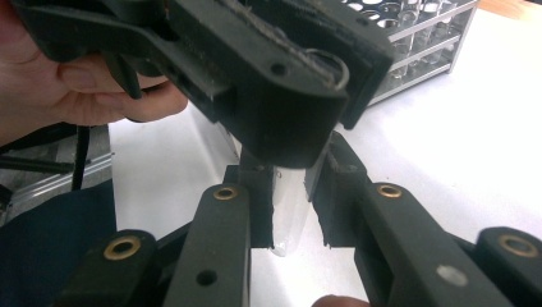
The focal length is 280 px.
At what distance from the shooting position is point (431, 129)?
0.245m

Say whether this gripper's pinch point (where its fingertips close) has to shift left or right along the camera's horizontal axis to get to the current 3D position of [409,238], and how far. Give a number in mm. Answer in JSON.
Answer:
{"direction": "right", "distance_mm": 21}

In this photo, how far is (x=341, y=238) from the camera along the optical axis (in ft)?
0.284

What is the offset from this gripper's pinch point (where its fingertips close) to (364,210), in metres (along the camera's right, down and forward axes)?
(0.017, 0.007, -0.036)

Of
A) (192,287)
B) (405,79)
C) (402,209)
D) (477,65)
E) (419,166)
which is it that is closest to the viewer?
(192,287)

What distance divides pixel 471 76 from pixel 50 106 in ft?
1.168

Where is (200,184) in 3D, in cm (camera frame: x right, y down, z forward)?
(-6.1, 2.7, 24.3)

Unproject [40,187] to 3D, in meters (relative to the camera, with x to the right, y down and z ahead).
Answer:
(-0.990, 0.143, 1.186)

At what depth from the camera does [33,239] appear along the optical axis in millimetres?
275

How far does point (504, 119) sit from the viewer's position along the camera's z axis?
0.240 m

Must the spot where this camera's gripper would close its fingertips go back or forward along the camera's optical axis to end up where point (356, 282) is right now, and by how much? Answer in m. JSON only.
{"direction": "forward", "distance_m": 0.062}

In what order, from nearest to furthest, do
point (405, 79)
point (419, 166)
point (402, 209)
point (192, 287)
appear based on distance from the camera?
point (192, 287)
point (402, 209)
point (419, 166)
point (405, 79)

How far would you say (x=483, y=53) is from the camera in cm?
30.5

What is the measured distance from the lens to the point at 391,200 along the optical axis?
0.072m

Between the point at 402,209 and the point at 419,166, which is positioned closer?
the point at 402,209

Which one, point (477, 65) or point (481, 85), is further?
point (477, 65)

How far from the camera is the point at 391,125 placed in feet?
0.835

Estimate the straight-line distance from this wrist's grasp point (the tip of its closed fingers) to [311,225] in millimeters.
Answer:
103

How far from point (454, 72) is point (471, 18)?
5.6cm

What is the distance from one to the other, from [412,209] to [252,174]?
42 millimetres

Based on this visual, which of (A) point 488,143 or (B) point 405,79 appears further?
(B) point 405,79

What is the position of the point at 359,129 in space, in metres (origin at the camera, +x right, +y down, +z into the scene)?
(0.083, -0.023, 0.257)

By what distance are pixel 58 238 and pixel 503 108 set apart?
441 millimetres

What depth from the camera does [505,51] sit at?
0.301 metres

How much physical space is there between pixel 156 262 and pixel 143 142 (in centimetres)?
25.6

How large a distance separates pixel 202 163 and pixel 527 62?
0.347 meters

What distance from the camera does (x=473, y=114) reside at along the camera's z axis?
0.819 ft
